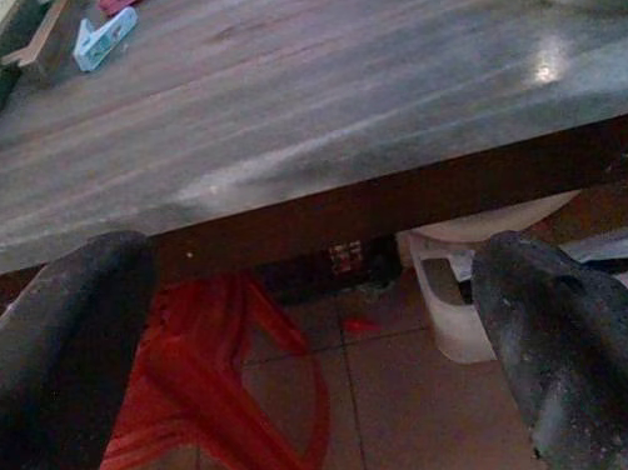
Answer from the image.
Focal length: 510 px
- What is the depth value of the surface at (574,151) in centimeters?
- 18.5 cm
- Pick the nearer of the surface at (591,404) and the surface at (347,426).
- the surface at (591,404)
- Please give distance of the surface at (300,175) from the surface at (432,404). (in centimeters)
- 73.9 cm
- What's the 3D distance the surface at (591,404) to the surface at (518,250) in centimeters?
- 3.0 cm
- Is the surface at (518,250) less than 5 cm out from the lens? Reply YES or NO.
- NO
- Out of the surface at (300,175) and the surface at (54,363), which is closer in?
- the surface at (54,363)
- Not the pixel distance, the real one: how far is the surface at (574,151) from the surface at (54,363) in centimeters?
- 18.2 cm
